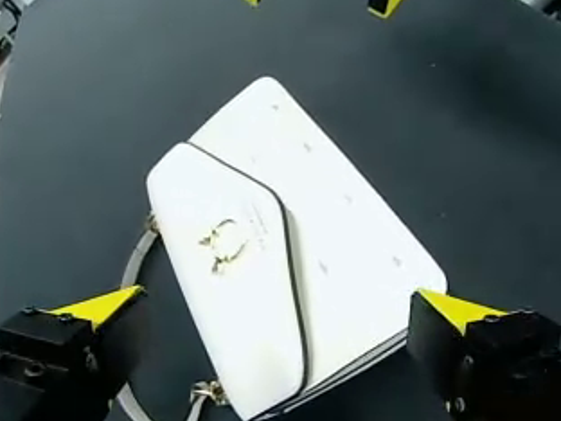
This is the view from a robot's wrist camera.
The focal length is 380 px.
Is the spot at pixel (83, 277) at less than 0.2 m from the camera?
no
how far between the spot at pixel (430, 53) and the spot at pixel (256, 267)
0.243 m
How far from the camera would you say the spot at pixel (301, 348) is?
0.191 m
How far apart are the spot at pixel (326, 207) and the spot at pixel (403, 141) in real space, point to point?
0.104 m
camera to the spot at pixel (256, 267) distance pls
0.221 m
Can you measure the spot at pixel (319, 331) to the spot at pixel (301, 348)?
0.013 m
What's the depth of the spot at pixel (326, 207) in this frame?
0.220 m
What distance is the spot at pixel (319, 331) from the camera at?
0.193 m
